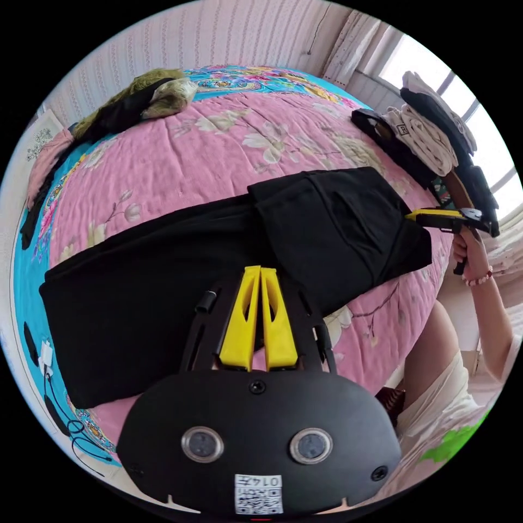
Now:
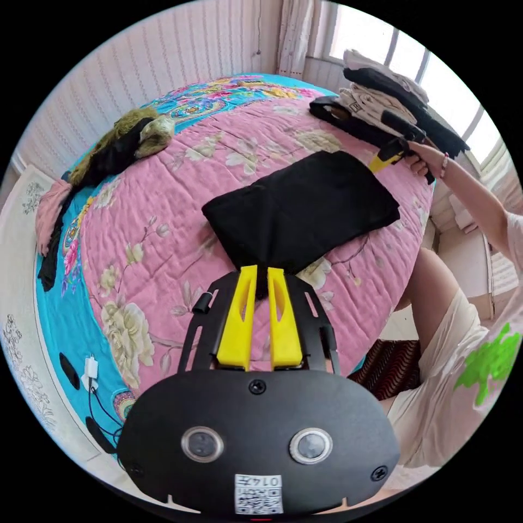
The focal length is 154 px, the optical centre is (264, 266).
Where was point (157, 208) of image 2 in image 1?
[137, 181]
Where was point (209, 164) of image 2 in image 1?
[221, 139]
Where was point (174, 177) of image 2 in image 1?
[172, 145]
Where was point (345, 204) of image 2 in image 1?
[383, 237]
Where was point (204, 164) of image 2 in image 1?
[214, 137]
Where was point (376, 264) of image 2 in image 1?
[398, 320]
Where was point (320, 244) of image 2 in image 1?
[348, 288]
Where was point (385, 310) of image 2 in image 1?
[389, 373]
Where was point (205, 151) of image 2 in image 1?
[221, 123]
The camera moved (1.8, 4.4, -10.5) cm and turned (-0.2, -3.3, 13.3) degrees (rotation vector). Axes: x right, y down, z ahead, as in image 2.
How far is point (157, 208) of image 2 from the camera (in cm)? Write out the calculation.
In image 1: (137, 181)
Lens distortion: too large to triangulate
Depth by eye ~ 31.7 cm
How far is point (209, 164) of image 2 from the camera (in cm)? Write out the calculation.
In image 1: (221, 139)
Lens distortion: too large to triangulate
Depth by eye ~ 36.0 cm
